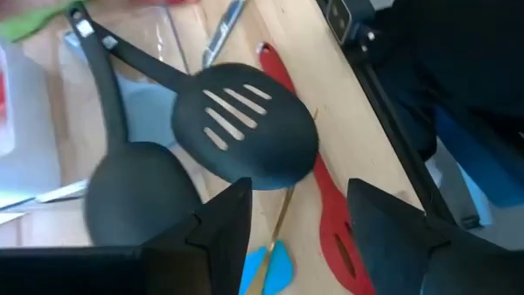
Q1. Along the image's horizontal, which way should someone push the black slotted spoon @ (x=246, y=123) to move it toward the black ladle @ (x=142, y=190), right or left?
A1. Left

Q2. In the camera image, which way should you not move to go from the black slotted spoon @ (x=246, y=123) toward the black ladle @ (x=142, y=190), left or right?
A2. Right

